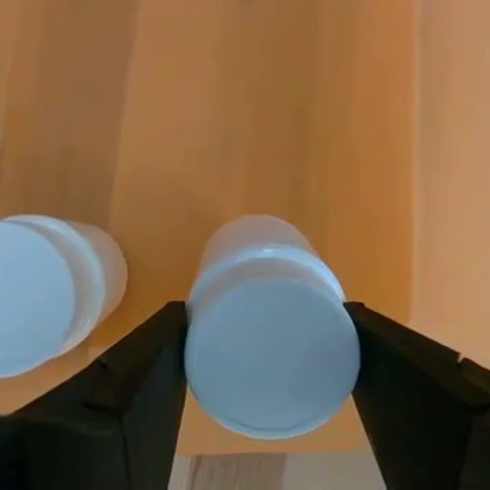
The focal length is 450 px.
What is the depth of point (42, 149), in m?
0.168
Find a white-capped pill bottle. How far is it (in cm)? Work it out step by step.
Pixel: (269, 344)
Edges: (189, 327), (355, 327)
Size in the image = 355 - 189 = 166 px
True size ≈ 3.2 cm
Distance from the camera = focal length · true size / size in the image = 450 · 3.2 / 166 = 8.7 cm
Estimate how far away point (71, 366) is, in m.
0.169
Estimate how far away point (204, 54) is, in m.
0.174
